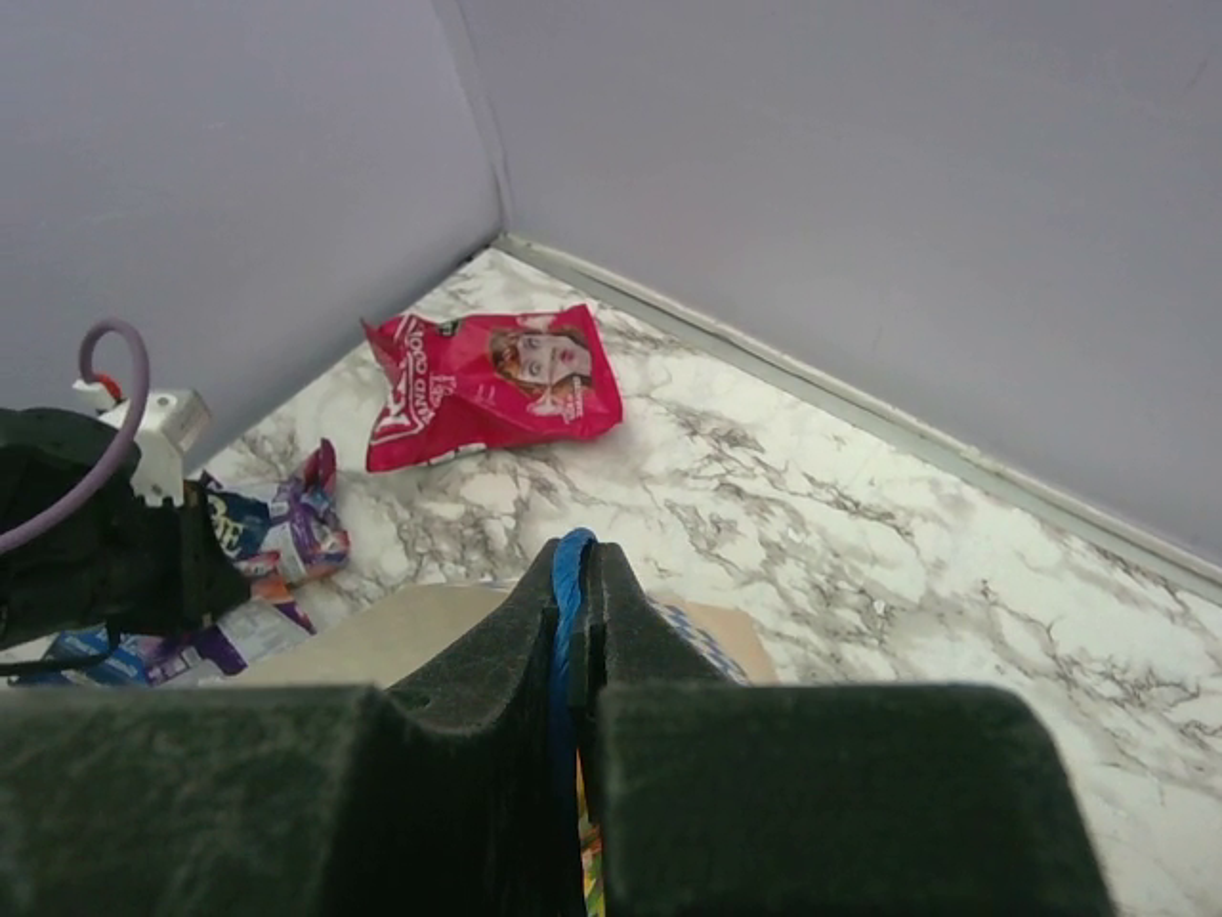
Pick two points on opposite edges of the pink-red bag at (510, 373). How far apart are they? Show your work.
Real size ≈ 20.6 cm
Edge pixels: (390, 393), (605, 359)
Size in the image = √((605 − 390)² + (393 − 359)²) = 218 px
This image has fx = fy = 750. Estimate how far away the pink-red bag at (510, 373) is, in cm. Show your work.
Distance from the camera = focal length × real size ÷ size in the image = 750 × 20.6 ÷ 218 = 70.9 cm
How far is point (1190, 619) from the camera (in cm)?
53.3
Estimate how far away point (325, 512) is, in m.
0.642
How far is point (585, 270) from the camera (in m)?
0.854
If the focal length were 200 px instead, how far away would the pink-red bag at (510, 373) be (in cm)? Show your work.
Distance from the camera = focal length × real size ÷ size in the image = 200 × 20.6 ÷ 218 = 18.9 cm
